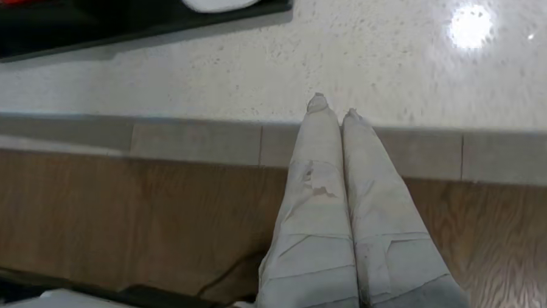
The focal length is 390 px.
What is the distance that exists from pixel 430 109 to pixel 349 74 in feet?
0.225

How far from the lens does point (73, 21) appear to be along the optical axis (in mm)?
368

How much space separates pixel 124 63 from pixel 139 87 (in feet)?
0.104

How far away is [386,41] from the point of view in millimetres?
300

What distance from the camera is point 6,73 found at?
45.1cm

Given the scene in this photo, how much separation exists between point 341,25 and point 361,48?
1.05 inches

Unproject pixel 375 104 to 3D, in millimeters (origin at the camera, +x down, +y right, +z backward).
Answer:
(-39, 79, -299)

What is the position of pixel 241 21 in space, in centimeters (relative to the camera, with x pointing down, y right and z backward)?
(-11.7, -2.7, -34.8)

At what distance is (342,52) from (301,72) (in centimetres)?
3.8

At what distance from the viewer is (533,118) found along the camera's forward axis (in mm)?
256

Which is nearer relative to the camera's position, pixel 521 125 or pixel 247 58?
pixel 521 125

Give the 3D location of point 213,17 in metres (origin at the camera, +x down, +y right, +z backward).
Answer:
(-0.118, -0.052, -0.345)

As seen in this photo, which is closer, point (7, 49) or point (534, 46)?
point (534, 46)

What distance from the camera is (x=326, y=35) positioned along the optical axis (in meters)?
0.319

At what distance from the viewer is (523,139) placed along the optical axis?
0.860 ft

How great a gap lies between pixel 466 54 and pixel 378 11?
0.077 m

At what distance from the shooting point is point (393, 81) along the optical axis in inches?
11.63

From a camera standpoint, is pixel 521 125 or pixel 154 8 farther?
pixel 154 8

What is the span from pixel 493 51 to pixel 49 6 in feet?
1.183

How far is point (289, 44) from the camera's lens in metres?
0.330

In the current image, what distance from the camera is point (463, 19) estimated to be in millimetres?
280
